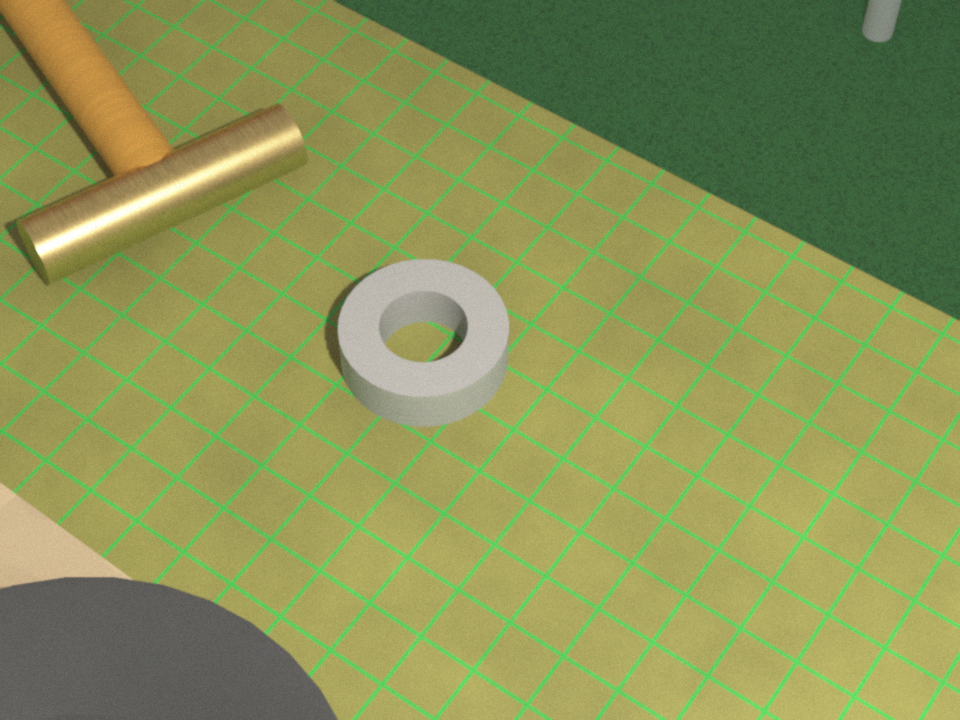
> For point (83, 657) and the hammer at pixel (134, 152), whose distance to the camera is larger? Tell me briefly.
The hammer at pixel (134, 152), I'd say.
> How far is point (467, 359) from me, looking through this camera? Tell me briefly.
Roughly 62.2 cm.
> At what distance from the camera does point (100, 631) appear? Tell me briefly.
Depth: 56.4 cm.
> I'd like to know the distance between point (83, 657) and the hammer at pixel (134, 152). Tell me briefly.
About 20.5 cm apart.
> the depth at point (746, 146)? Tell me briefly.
152.9 cm.
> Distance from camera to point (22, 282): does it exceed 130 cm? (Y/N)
N.
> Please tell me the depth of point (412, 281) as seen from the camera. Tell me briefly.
Roughly 64.2 cm.
